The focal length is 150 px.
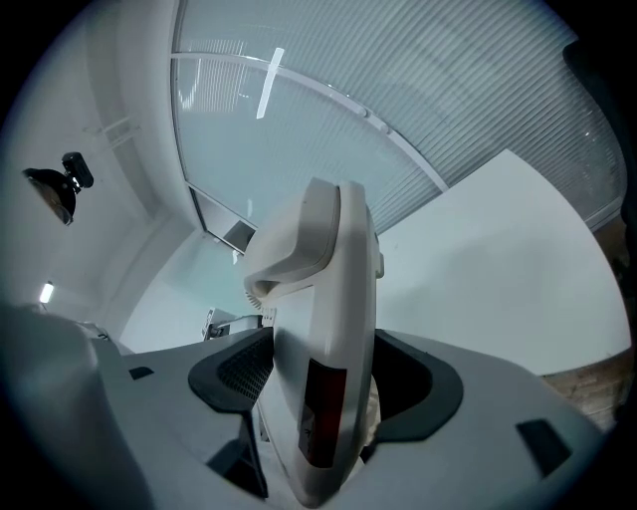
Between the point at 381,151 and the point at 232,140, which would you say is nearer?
the point at 381,151

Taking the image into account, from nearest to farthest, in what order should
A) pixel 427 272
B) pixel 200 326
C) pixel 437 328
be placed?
1. pixel 437 328
2. pixel 427 272
3. pixel 200 326

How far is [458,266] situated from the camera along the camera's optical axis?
295 mm

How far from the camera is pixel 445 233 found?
0.372 m

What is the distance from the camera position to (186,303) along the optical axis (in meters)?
1.346

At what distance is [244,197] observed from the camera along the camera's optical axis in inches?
37.35

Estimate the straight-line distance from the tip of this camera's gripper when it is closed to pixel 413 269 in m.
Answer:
0.448

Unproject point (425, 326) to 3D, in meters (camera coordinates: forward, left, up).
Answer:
(0.306, -0.264, -0.181)

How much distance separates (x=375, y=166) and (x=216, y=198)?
1.201 meters

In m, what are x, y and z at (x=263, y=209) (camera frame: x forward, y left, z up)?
(0.976, 0.383, 0.300)

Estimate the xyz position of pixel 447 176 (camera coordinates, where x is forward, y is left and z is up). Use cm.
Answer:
(42.9, -48.4, 29.0)

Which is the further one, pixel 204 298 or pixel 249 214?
pixel 204 298

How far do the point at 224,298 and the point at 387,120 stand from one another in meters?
2.054

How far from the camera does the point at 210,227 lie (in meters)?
1.743

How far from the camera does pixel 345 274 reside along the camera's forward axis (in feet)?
0.253

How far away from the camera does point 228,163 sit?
0.758 m

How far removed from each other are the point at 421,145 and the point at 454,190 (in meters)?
0.193

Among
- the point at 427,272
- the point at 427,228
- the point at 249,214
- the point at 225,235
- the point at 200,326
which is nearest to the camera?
the point at 427,272

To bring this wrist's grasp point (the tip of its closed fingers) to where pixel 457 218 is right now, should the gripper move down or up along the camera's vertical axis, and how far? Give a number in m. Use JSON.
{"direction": "up", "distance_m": 0.156}

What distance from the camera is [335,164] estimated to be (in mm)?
589

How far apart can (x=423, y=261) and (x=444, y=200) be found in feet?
0.792

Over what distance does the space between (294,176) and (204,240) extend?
1.683 meters

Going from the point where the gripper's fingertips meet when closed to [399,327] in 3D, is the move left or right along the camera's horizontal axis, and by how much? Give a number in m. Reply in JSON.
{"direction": "right", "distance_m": 0.236}

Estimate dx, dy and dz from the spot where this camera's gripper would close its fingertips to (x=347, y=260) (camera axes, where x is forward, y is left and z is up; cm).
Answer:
(-2.8, -2.2, 4.9)

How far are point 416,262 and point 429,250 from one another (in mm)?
56

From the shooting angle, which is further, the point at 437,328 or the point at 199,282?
the point at 199,282

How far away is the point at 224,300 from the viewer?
1.567 m
